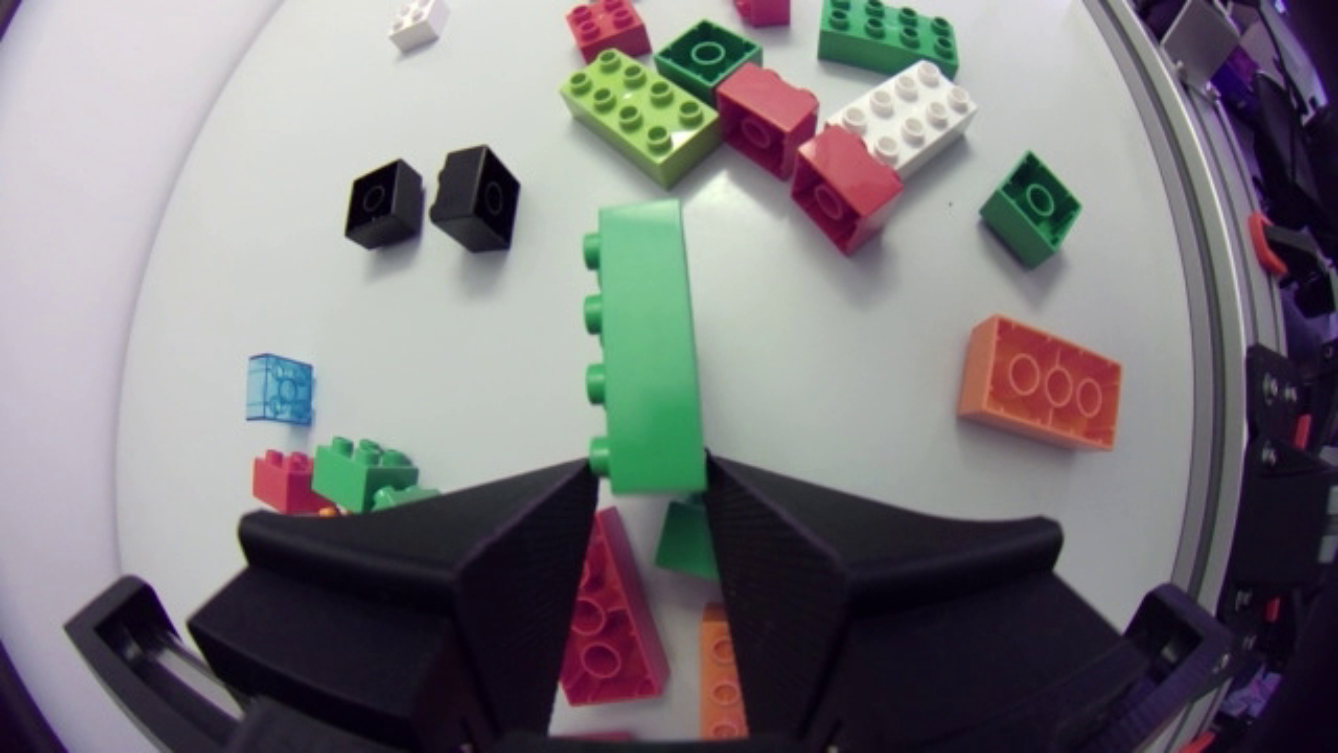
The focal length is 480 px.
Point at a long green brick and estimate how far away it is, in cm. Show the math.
Pixel: (644, 346)
Edge pixels: (631, 206), (651, 494)
Size in pixels = sqrt((651 - 631)**2 + (494 - 206)**2) = 289 px
Actual size ~ 6.9 cm
Distance from the camera = focal length * actual size / size in pixels = 480 * 6.9 / 289 = 11.5 cm
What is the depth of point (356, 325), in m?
0.194
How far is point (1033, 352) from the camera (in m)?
0.116
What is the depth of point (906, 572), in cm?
3.6
